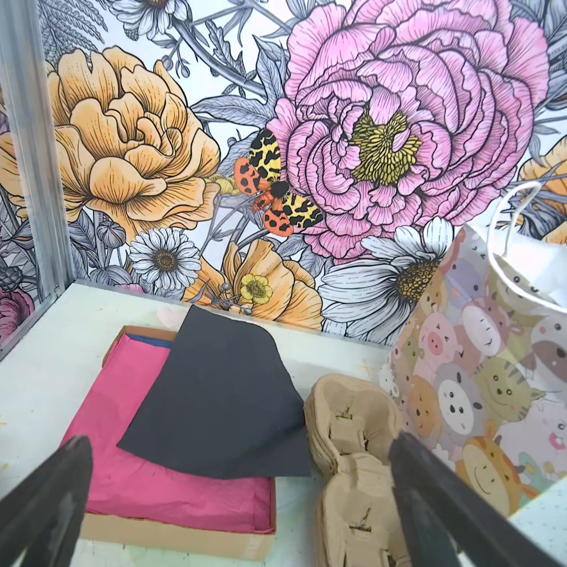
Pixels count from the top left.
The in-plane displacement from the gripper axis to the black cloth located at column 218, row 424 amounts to 25 mm left and 213 mm down.
